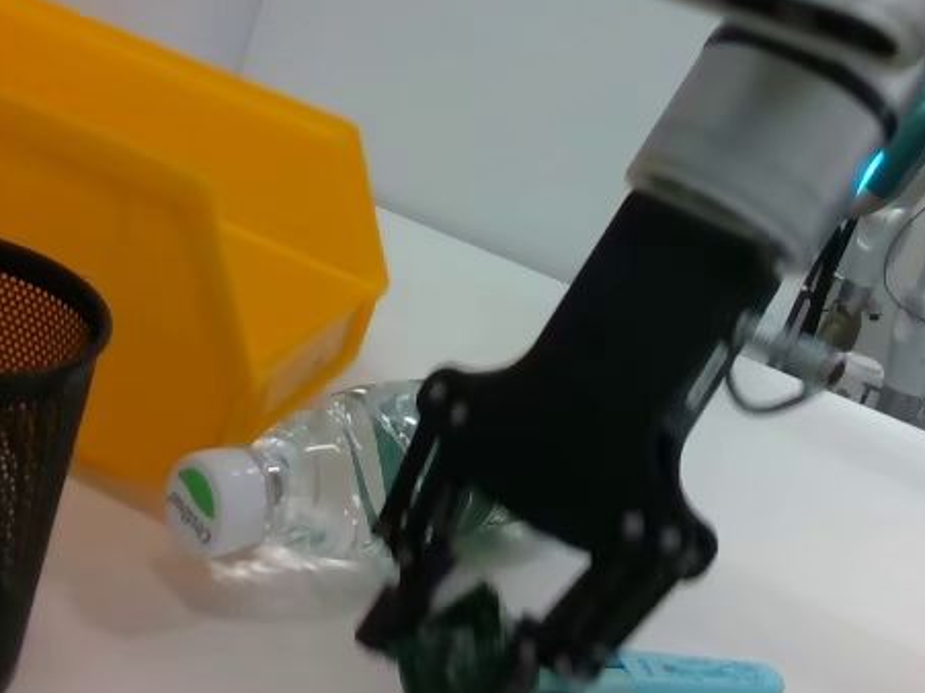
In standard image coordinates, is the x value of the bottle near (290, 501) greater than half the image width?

no

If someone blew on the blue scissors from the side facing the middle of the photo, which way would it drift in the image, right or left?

right

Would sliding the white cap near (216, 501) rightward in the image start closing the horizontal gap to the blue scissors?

yes

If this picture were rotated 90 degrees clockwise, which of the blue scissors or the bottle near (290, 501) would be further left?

the blue scissors

